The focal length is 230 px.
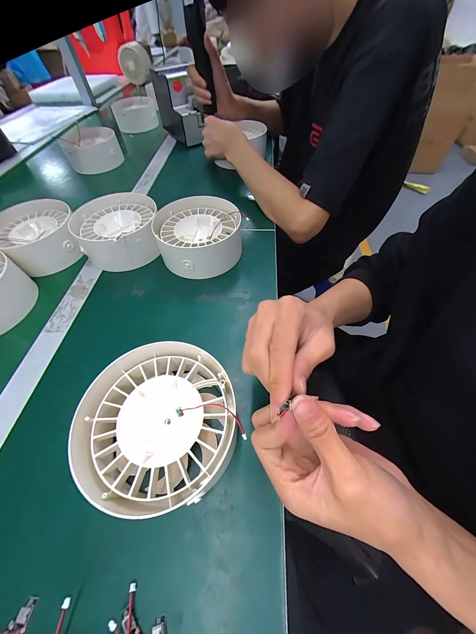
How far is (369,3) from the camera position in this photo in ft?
1.096

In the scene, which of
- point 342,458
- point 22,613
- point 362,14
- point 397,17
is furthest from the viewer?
point 362,14

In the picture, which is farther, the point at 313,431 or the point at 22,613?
the point at 22,613

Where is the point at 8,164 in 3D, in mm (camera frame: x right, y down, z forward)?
(-694, -462, 705)

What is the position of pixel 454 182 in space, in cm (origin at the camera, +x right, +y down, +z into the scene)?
(183.1, -113.7, 197.3)

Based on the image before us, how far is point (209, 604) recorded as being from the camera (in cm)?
18.3

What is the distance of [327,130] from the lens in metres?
0.400

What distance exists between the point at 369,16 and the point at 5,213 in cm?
66.4

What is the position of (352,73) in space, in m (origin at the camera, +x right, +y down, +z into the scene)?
(0.168, -0.357, 0.342)

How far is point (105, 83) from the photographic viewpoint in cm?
103.4

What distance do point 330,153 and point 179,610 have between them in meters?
0.567

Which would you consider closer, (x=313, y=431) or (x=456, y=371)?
(x=313, y=431)

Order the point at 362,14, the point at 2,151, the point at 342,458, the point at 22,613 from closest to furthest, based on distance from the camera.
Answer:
1. the point at 342,458
2. the point at 22,613
3. the point at 362,14
4. the point at 2,151

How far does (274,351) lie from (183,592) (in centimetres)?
20.9

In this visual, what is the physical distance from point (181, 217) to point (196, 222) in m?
0.028

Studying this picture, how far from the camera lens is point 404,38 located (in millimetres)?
310

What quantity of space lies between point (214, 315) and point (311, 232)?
0.250m

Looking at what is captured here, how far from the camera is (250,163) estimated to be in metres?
0.460

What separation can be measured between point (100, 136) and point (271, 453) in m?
0.881

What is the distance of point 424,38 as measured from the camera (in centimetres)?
31.9

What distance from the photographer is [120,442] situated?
8.18 inches

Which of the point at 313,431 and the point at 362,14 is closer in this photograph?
the point at 313,431

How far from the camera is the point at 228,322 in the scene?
1.103ft
